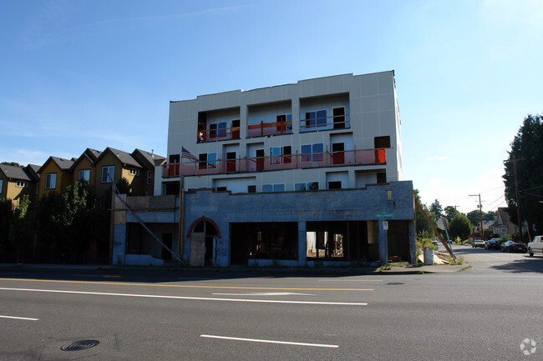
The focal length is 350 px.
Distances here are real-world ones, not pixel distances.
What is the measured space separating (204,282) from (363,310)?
8.73 meters

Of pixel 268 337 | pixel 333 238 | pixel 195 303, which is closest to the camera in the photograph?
pixel 268 337

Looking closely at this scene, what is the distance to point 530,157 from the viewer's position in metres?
49.6

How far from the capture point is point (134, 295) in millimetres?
11156

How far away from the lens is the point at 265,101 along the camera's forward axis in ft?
96.9

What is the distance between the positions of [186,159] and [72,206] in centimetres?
1050

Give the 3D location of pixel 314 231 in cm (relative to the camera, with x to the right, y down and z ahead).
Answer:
(321, 381, 2611)

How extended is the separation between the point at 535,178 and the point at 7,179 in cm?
6276

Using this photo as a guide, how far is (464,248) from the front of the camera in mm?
60125

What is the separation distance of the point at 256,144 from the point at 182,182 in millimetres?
7718

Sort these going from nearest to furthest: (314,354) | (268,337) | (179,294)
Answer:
1. (314,354)
2. (268,337)
3. (179,294)

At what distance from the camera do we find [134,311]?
871cm

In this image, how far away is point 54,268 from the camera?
986 inches

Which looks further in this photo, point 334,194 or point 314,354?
point 334,194

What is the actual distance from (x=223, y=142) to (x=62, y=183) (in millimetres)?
18641

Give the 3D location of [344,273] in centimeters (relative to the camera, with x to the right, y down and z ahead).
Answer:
(386, 494, 1844)

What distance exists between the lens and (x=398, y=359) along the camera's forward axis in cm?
495

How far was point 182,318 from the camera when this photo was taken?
25.8 feet

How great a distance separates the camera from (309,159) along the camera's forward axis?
1055 inches

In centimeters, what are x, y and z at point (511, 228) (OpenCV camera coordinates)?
(5025, 1014, 7312)

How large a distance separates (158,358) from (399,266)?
1750 centimetres

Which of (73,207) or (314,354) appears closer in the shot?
(314,354)

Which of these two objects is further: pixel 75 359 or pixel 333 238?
pixel 333 238
